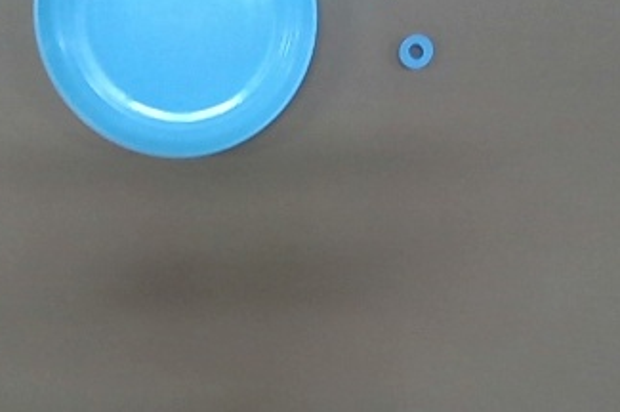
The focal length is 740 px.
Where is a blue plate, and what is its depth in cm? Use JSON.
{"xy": [176, 4], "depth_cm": 52.9}
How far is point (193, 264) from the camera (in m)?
0.583
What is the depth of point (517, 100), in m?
0.552
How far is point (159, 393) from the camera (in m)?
0.609
